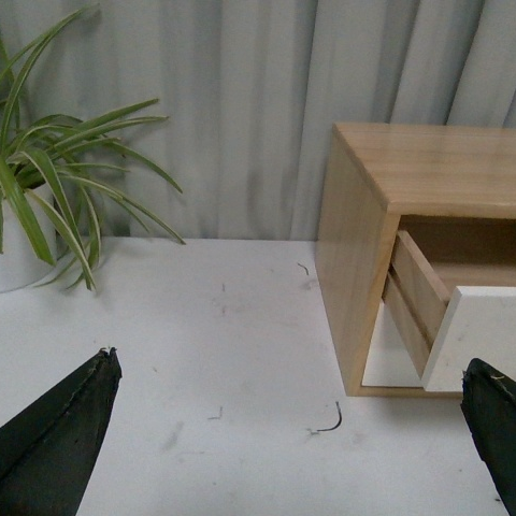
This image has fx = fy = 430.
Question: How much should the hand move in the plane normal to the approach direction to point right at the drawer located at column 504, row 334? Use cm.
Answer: The gripper should go 14.6 cm to the right and 9.4 cm down.

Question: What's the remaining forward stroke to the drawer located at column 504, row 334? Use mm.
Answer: About 121 mm.

